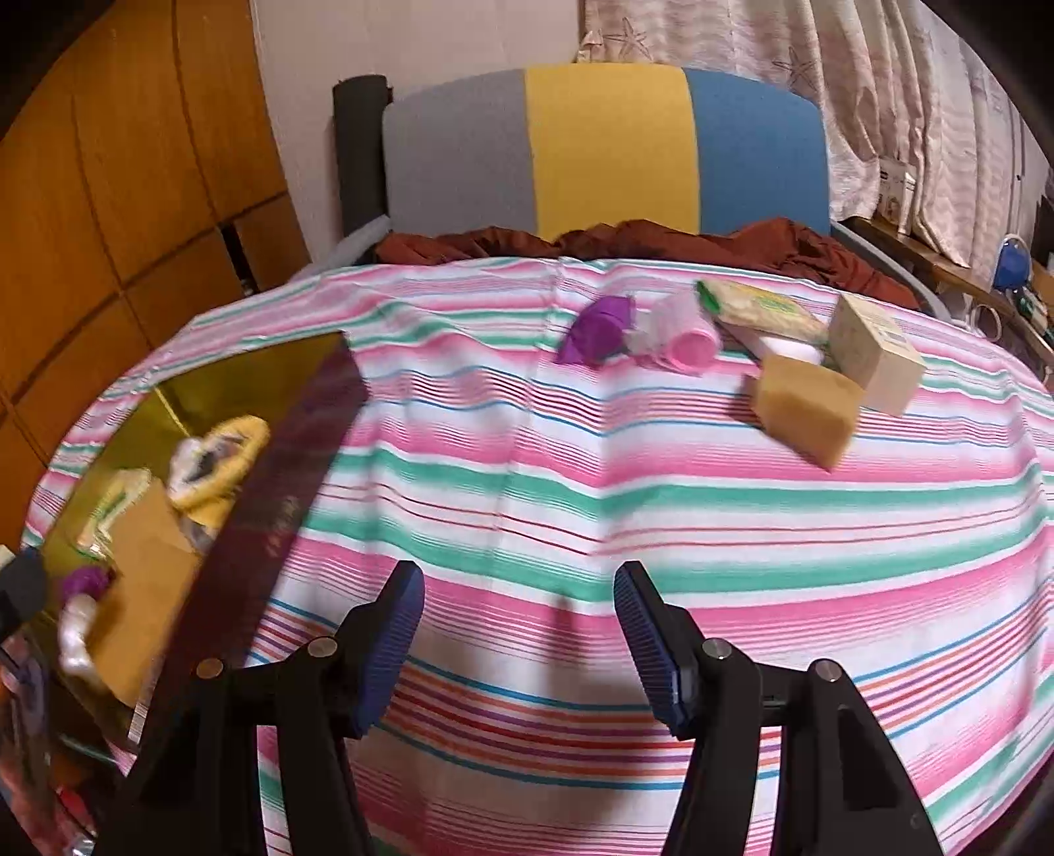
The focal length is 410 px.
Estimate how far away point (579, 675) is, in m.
0.133
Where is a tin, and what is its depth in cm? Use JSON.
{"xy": [284, 501], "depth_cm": 17.9}
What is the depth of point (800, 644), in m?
0.120
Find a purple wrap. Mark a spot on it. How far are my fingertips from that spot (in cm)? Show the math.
Where the fingertips would meet: pixel (520, 570), depth ~ 12.9 cm
Purple wrap: pixel (597, 336), depth ~ 24.9 cm
Ahead = object depth - fingertip depth = 24.9 - 12.9 = 12.0 cm
Right of the fingertips ~ 5.0 cm
Down from the fingertips ~ -11.5 cm
Straight-line distance = sqrt(ahead**2 + right**2 + down**2) = sqrt(12.0**2 + 5.0**2 + (-11.5)**2) = 17.4 cm
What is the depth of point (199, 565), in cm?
12.1
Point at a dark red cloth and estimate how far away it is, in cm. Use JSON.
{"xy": [659, 241], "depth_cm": 39.5}
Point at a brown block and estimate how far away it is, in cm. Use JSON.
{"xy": [804, 409], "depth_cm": 17.2}
